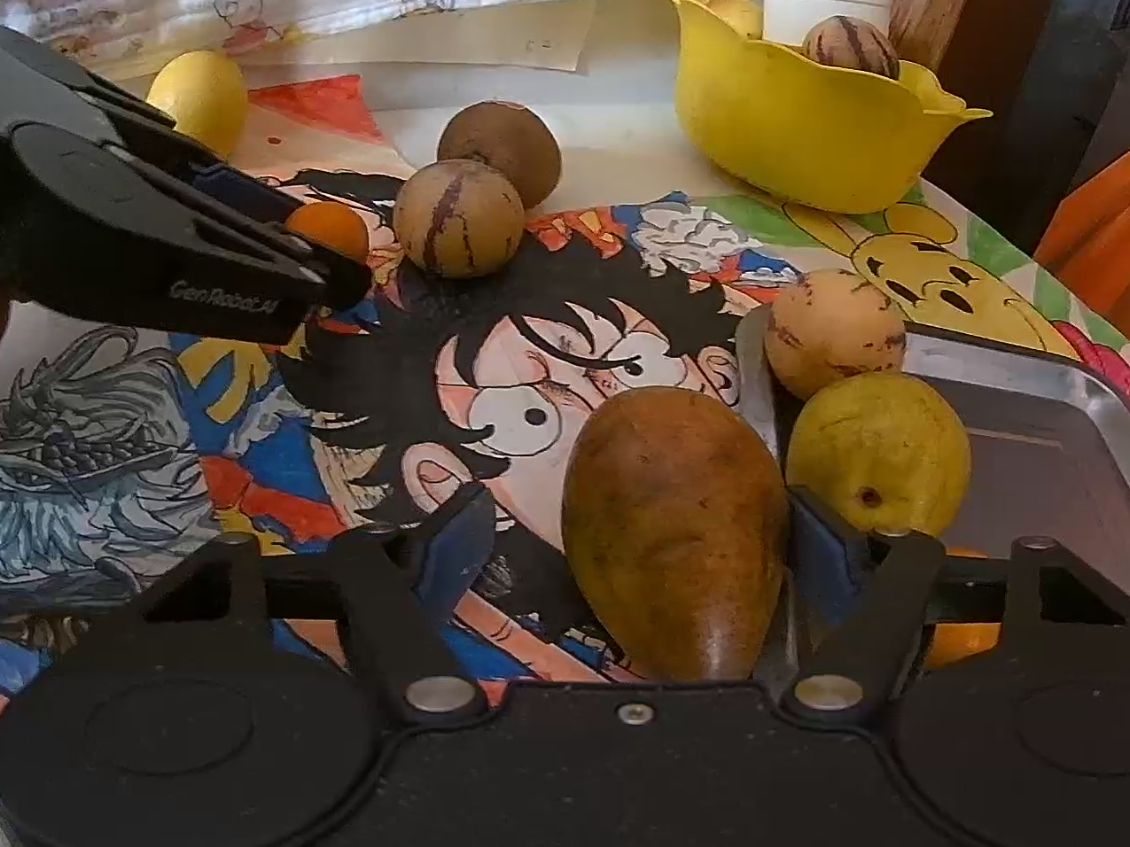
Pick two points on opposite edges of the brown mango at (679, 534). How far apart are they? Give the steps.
Real size ≈ 4.5 cm
Edge pixels: (562, 524), (784, 543)
Apparent size = √((784 − 562)² + (543 − 524)²) = 223 px
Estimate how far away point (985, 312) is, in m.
0.366
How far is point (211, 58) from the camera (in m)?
0.244
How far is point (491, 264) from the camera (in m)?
0.242
